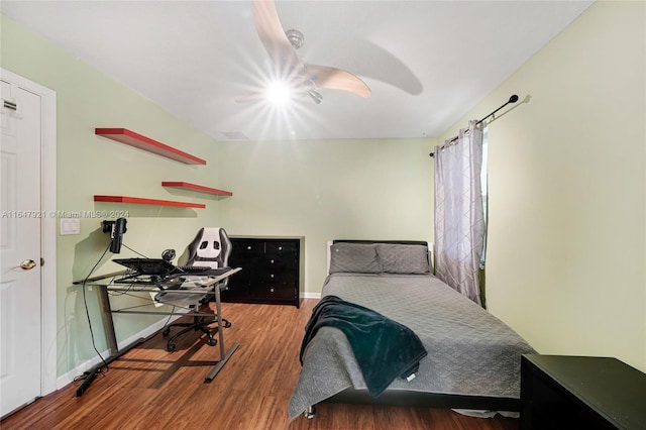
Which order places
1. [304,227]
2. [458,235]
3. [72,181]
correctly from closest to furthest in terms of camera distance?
[72,181] → [458,235] → [304,227]

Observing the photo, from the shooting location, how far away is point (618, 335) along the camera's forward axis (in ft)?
4.10

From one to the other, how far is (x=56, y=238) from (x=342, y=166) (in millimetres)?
3142

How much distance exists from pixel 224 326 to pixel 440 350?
228 cm

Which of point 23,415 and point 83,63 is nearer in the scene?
point 23,415

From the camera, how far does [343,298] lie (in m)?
2.22

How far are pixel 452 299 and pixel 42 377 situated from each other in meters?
3.19

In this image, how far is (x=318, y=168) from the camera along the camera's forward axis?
380cm

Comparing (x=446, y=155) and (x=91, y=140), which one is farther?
(x=446, y=155)

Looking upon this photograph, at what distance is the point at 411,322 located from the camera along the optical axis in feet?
5.69

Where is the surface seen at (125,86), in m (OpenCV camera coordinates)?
(-1.86, -1.22, 2.29)

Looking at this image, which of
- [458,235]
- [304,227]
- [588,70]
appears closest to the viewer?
[588,70]

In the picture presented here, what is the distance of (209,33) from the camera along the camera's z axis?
5.27 feet

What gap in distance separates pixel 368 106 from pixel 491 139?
4.07ft

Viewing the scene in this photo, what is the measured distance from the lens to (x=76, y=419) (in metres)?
1.50

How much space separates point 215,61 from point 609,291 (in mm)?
2920

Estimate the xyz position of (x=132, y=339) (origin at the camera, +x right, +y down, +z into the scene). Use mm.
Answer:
(-1867, 1223, 2383)

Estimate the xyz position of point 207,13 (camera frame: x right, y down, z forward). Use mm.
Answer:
(-689, -1201, 1448)

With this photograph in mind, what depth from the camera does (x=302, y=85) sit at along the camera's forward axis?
1.80 meters

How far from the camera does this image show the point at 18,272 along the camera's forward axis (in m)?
1.58

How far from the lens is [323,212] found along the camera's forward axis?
12.4 ft

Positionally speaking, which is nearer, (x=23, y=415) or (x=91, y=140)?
(x=23, y=415)

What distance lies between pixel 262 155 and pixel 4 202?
2.74 metres
